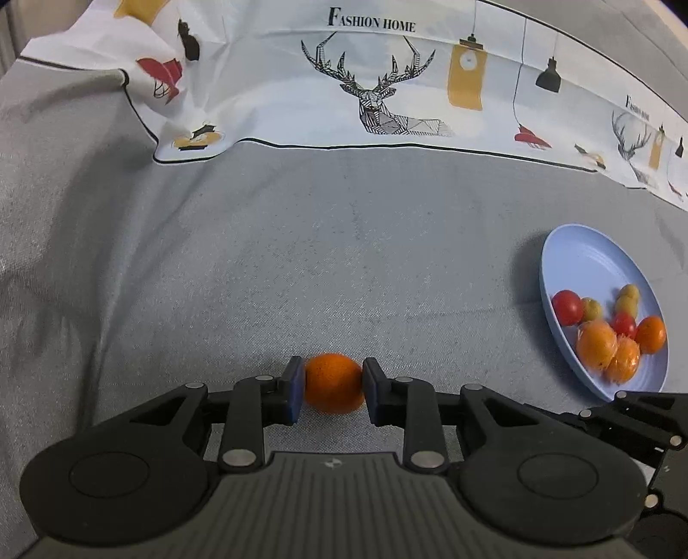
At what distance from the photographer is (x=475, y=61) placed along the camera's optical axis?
36.6 cm

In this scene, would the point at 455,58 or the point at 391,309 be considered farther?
the point at 455,58

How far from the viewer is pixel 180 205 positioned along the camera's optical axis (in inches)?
10.10

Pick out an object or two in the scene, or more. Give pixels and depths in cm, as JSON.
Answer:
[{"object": "grey cloth", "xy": [301, 258], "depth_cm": 24.2}, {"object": "white printed cloth", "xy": [387, 86], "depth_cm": 39.3}]

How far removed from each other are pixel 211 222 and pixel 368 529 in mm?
251

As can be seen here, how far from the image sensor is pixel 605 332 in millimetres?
187

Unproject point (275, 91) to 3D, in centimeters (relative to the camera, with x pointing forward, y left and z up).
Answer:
(36.9, 8.2, 26.8)

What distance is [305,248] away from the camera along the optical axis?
0.813 feet

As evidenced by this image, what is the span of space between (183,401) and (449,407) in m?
0.083

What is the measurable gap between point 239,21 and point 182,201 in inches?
10.55

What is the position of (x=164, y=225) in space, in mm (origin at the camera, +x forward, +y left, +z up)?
(246, 148, 55)

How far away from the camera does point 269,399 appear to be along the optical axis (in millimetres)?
99

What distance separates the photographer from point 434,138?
0.356 metres

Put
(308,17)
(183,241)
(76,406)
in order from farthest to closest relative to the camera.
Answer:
(308,17), (183,241), (76,406)

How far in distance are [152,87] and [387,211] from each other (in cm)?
26.2

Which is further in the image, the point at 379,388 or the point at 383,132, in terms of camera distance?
the point at 383,132

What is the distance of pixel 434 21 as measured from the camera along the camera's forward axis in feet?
1.052

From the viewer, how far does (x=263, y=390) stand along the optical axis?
0.102m
